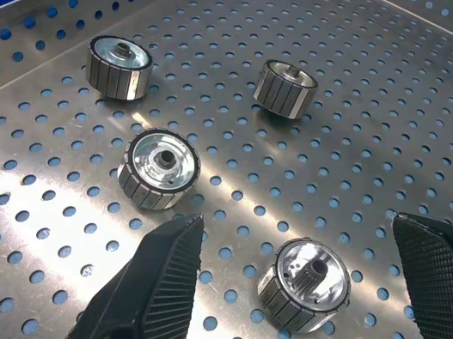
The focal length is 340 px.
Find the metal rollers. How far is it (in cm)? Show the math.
Location: (304, 287)
Endpoints: (270, 318), (335, 253)
Apparent size = sqrt((335 - 270)**2 + (318 - 253)**2) = 92 px
Actual size ~ 4.3 cm
Depth = focal length * actual size / apparent size = 340 * 4.3 / 92 = 15.9 cm
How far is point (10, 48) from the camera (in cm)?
20.1
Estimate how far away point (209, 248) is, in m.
0.18
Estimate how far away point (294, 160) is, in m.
0.22
